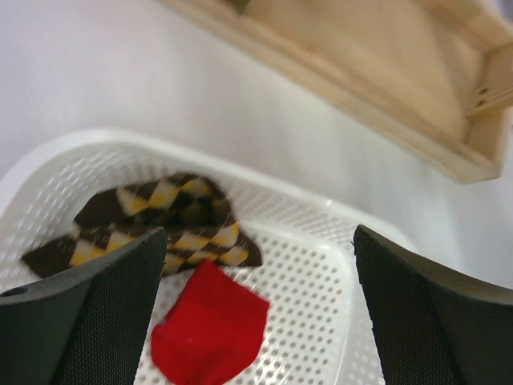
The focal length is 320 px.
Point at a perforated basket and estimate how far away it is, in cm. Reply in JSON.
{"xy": [319, 341], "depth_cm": 33.5}
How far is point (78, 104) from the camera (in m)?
0.30
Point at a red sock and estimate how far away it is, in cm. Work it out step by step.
Position in the image: (207, 340)
Edges: (172, 308), (250, 364)
Span in pixels = sqrt((250 - 172)**2 + (364 - 308)**2) = 96 px
Real span ~ 8.3 cm
Distance = focal length * real span / span in pixels = 320 * 8.3 / 96 = 27.7 cm
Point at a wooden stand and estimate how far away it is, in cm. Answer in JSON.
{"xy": [419, 68], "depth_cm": 43.8}
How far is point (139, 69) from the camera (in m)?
0.32
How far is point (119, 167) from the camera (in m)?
0.25
